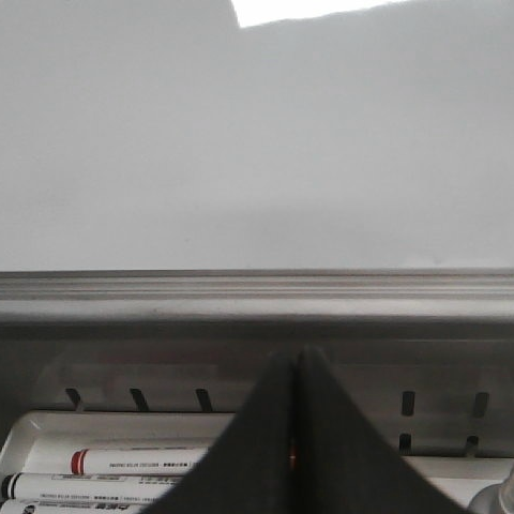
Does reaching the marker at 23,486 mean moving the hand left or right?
Left.
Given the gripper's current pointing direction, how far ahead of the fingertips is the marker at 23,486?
138 mm.
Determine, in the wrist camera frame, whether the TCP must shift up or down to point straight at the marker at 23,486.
Down.
